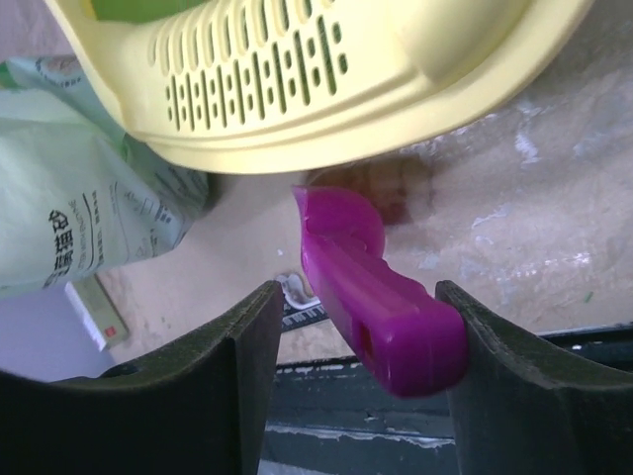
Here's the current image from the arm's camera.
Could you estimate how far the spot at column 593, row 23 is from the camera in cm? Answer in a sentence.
It's about 16.1 cm away.

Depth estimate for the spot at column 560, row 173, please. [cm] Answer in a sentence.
The spot at column 560, row 173 sits about 18.9 cm away.

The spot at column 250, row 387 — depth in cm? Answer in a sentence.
That's 10.6 cm.

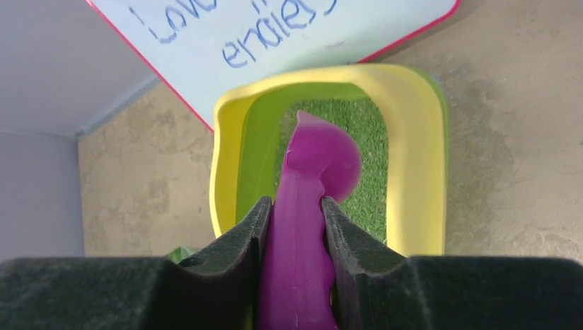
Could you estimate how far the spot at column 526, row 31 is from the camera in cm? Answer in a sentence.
It's about 33.7 cm away.

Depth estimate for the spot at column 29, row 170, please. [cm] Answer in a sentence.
The spot at column 29, row 170 sits about 85.3 cm away.

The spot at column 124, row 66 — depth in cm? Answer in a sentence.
That's 67.7 cm.

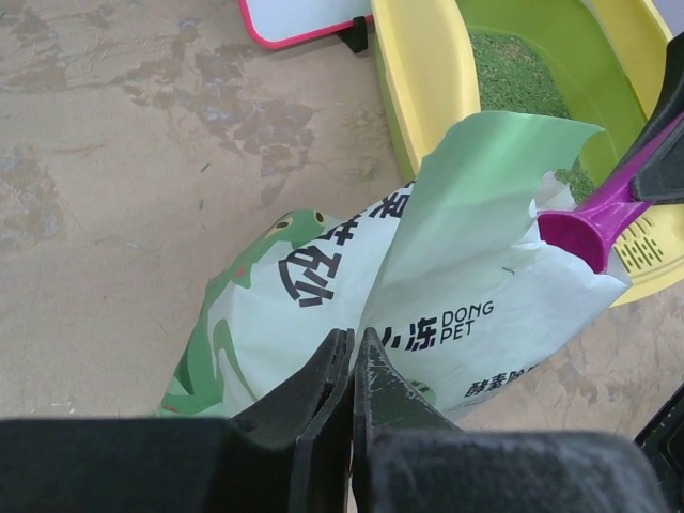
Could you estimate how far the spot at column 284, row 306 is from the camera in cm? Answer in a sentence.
It's about 20.0 cm away.

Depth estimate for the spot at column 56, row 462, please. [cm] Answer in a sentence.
The spot at column 56, row 462 sits about 3.3 cm away.

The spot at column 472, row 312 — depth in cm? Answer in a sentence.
That's 18.1 cm.

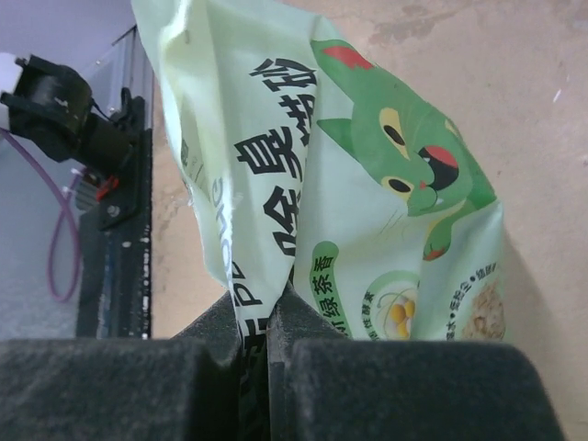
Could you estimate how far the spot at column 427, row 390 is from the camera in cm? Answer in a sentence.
It's about 3.2 cm away.

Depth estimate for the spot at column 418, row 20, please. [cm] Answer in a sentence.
The spot at column 418, row 20 sits about 35.7 cm away.

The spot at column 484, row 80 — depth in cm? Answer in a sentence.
That's 30.3 cm.

